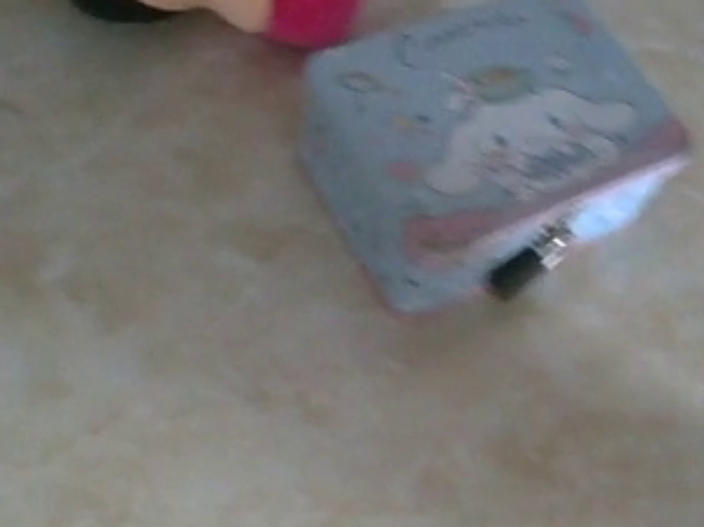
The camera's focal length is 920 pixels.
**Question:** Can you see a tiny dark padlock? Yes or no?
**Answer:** yes

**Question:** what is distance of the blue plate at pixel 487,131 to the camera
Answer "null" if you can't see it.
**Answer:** null

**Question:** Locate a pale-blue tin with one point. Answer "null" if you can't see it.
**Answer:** 477,147

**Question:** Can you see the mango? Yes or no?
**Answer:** no

